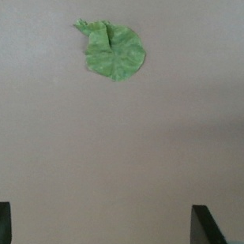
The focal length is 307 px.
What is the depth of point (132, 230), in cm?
66.3
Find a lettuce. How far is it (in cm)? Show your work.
Location: (114, 52)
Edge pixels: (105, 20), (122, 80)
Span in pixels = sqrt((122 - 105)**2 + (80 - 20)**2) = 62 px
Real span ~ 11.9 cm
Depth = focal length * real span / span in pixels = 307 * 11.9 / 62 = 58.9 cm
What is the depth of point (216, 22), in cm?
59.6
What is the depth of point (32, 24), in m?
0.595
